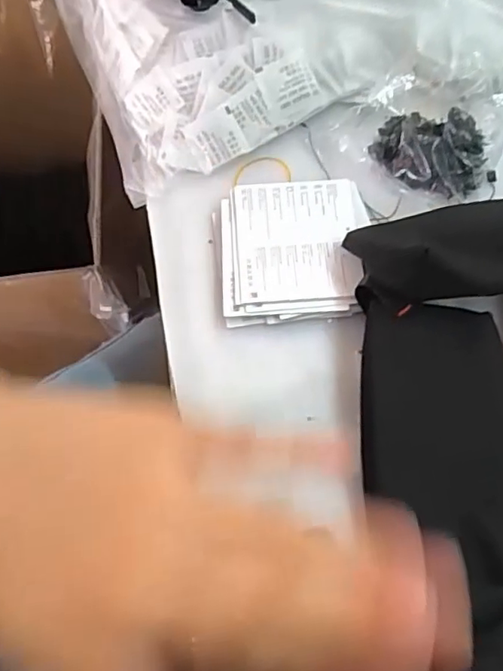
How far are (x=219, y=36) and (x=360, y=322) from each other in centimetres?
24.7

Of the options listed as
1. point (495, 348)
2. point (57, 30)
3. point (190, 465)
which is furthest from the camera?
point (57, 30)

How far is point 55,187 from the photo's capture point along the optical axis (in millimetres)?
1031

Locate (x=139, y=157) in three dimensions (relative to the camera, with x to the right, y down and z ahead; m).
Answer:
(-0.089, -0.145, 0.469)

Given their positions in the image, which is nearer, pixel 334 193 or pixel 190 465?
pixel 190 465

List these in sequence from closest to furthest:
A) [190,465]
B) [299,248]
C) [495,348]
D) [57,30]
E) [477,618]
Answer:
1. [190,465]
2. [477,618]
3. [495,348]
4. [299,248]
5. [57,30]

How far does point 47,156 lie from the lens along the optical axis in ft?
3.275

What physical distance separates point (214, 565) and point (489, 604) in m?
0.202

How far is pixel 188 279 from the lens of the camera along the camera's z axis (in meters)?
0.438

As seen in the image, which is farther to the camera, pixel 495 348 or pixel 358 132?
pixel 358 132

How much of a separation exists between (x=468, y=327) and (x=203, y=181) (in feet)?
0.784

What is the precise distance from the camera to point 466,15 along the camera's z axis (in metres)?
0.461

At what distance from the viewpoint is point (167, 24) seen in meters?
0.450

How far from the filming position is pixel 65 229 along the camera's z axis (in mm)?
1065

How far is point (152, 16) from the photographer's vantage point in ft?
1.482

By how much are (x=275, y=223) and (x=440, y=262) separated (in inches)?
5.39

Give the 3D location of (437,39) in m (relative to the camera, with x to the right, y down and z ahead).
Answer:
(0.158, -0.249, 0.463)

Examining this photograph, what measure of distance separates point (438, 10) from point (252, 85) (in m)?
0.171

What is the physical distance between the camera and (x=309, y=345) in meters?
0.411

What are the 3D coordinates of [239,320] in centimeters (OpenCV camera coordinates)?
(-0.7, -1.1, 41.3)

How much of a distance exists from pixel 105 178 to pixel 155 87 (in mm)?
259

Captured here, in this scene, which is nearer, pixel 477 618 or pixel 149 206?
pixel 477 618

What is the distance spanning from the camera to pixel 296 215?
44.0 centimetres
